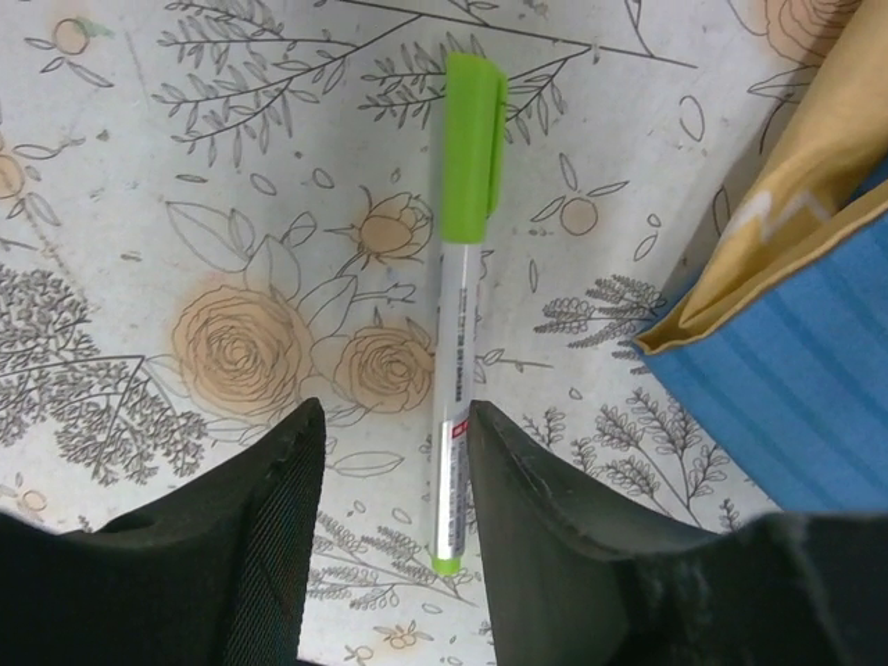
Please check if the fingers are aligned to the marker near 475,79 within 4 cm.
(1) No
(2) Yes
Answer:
(1) No
